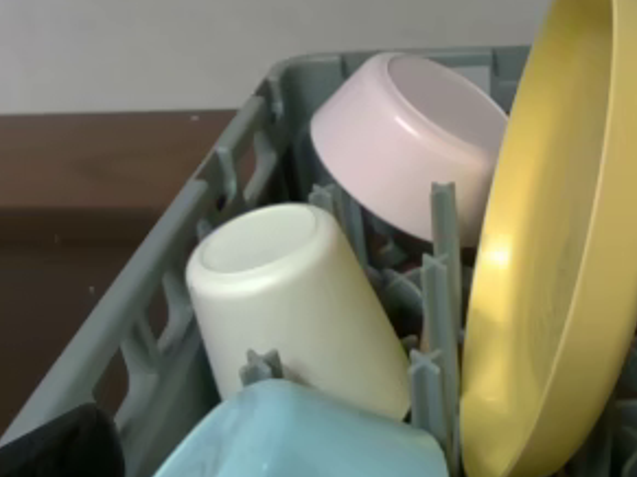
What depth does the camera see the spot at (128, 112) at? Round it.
About 68 cm from the camera.
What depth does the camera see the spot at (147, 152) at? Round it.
About 60 cm from the camera.
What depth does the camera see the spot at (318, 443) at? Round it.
About 17 cm from the camera.
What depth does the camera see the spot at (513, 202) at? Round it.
About 30 cm from the camera.
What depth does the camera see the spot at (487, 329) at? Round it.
About 27 cm from the camera.
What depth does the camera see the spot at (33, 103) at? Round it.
About 70 cm from the camera.
